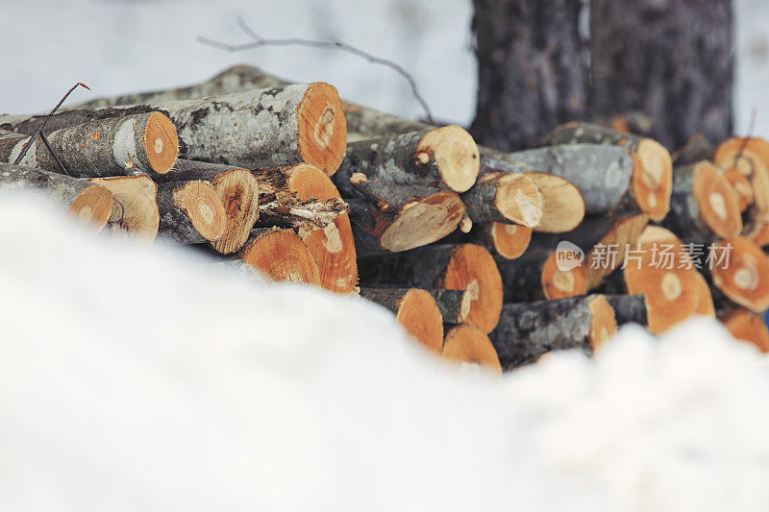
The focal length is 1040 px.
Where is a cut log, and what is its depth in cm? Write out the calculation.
Position in the image: (443, 276)
Edges: (360, 258), (501, 289)
Size in pixels = sqrt((501 - 360)**2 + (289 - 258)**2) = 144 px
Physical size ~ 23.0 cm
Depth = focal length * physical size / size in pixels = 1040 * 23.0 / 144 = 166.1 cm
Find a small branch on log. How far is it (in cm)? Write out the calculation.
Position in the image: (319, 44)
Edges: (200, 36), (415, 83)
Size in pixels = sqrt((415 - 200)**2 + (83 - 36)**2) = 220 px
Physical size ~ 49.3 cm
Depth = focal length * physical size / size in pixels = 1040 * 49.3 / 220 = 233.1 cm
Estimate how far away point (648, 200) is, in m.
1.87
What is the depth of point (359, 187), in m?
1.54
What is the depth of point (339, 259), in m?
1.47
